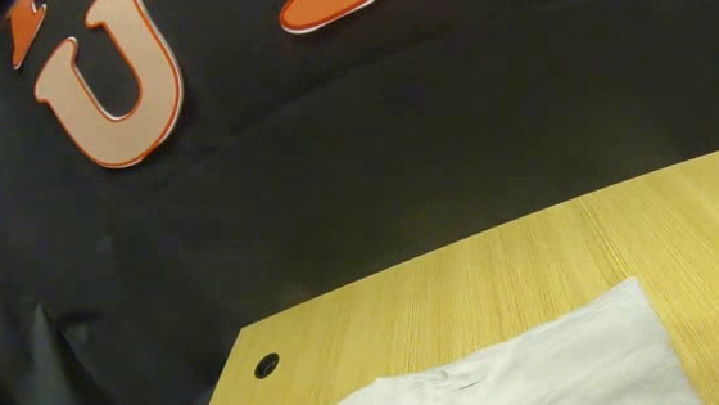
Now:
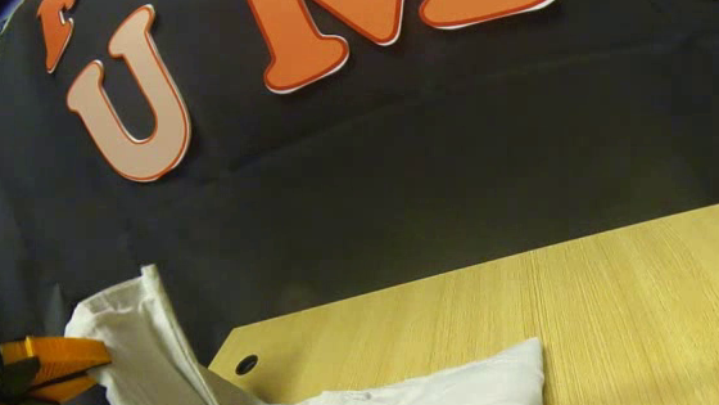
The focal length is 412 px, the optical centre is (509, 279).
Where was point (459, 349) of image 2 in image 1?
[535, 307]
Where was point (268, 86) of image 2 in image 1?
[285, 26]
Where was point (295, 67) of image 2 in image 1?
[320, 2]
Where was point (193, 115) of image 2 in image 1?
[186, 74]
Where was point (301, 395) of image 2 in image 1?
[343, 390]
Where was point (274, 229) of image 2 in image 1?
[287, 200]
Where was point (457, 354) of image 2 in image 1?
[535, 312]
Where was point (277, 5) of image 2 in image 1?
out of view
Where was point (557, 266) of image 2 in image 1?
[617, 211]
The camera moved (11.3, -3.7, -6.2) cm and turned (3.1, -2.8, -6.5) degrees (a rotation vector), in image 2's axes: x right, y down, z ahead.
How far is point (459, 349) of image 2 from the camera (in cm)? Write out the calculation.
In image 1: (535, 307)
Lens distortion: too large to triangulate
Depth by eye ≈ 52.8 cm
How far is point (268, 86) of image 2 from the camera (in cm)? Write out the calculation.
In image 1: (285, 26)
Lens distortion: too large to triangulate
Depth by eye ≈ 40.4 cm
